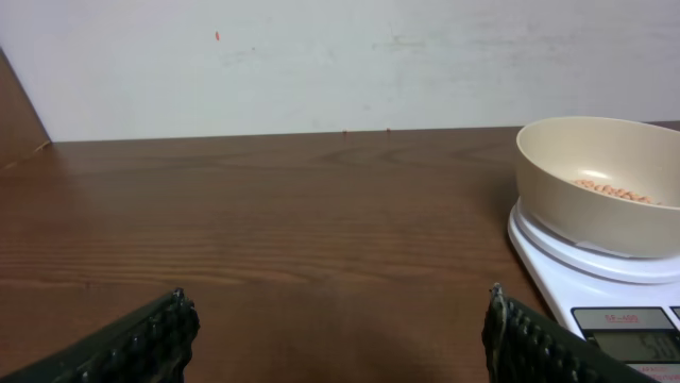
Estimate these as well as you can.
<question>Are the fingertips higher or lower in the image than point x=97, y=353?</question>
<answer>higher</answer>
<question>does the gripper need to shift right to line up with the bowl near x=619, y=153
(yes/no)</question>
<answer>yes</answer>
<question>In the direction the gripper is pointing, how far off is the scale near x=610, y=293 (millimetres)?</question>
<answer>132 mm</answer>
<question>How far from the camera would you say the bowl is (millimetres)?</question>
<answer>346 mm</answer>
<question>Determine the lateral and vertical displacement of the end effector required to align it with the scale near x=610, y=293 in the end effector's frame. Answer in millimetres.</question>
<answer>right 207 mm / down 114 mm</answer>
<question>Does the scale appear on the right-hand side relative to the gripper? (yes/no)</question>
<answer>yes</answer>
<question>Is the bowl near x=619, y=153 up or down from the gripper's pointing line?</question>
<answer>down</answer>
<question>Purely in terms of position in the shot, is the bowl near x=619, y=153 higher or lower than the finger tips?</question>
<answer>higher</answer>
